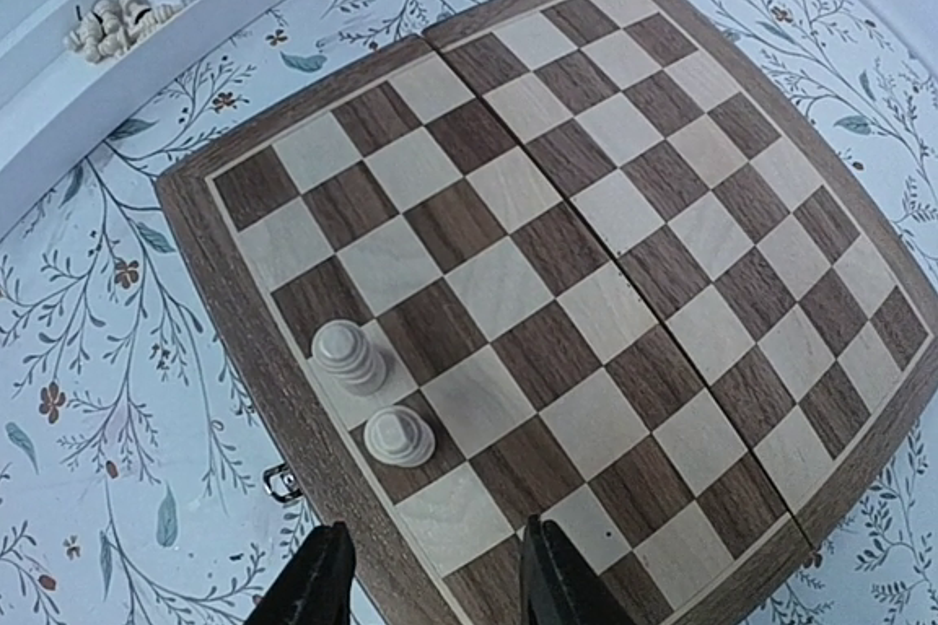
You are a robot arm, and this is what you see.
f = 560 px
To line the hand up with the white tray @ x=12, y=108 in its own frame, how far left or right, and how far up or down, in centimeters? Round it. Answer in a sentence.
The alignment correction needed for the white tray @ x=12, y=108 in the end effector's frame is 27 cm to the left and 6 cm up.

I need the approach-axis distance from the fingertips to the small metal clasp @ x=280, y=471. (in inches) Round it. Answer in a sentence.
In the pointing direction, the distance still to close between the jaws and the small metal clasp @ x=280, y=471 is 3 in.

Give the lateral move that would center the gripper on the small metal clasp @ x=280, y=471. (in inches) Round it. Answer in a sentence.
The off-center distance of the small metal clasp @ x=280, y=471 from the gripper centerline is 2 in to the left.

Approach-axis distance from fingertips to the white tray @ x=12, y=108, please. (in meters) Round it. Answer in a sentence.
The axial distance from the jaws to the white tray @ x=12, y=108 is 0.24 m.

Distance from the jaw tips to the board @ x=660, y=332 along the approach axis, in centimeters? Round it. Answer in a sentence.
Along the tool axis, the board @ x=660, y=332 sits beyond the tool tip by 10 cm.

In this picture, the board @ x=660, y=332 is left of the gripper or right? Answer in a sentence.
Relative to the gripper, the board @ x=660, y=332 is on the right.

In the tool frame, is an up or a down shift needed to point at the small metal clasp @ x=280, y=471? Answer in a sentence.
For pointing at the small metal clasp @ x=280, y=471, the required vertical shift in the end effector's frame is down.

